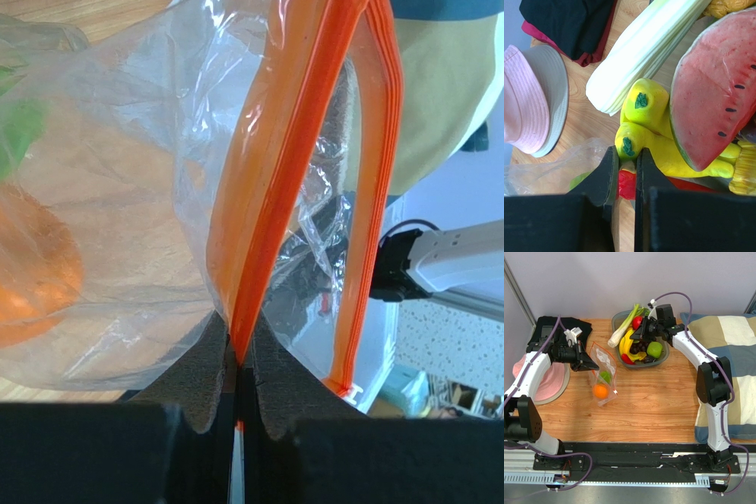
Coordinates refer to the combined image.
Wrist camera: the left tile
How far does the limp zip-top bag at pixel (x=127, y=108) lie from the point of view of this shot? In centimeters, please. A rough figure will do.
Estimated at 31cm.
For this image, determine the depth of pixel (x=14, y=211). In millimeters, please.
Close to 290mm.
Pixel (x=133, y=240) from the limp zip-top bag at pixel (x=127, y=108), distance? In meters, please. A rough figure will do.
Somewhere around 0.09m.
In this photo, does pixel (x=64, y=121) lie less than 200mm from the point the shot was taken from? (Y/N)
N
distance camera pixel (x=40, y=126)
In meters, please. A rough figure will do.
The camera is 0.29m from pixel (x=40, y=126).
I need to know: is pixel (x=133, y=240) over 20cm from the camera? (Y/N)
Y
